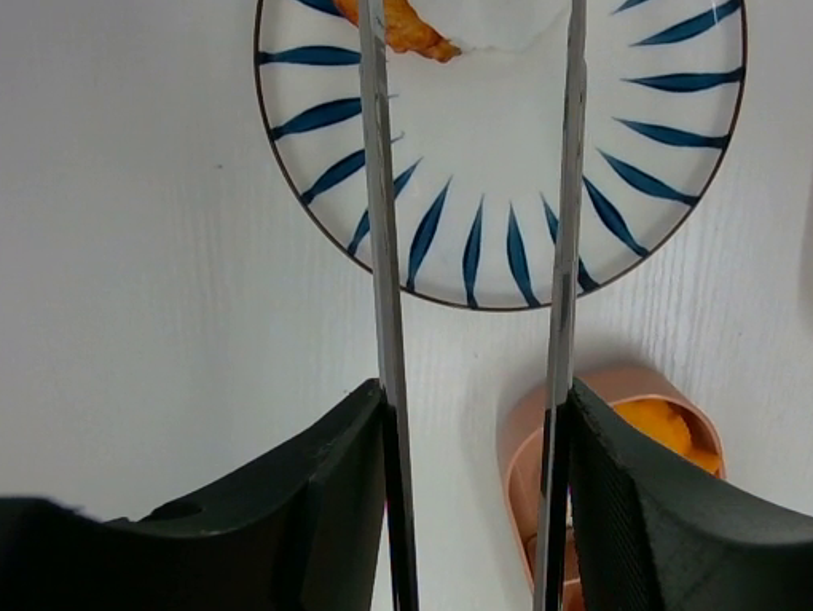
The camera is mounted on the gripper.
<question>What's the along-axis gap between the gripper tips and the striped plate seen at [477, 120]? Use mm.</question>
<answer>Along the tool axis, the striped plate sits beyond the tool tip by 156 mm.</answer>
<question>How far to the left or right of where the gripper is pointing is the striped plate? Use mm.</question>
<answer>The lateral move that lines the hand up with the striped plate is 1 mm to the right.</answer>
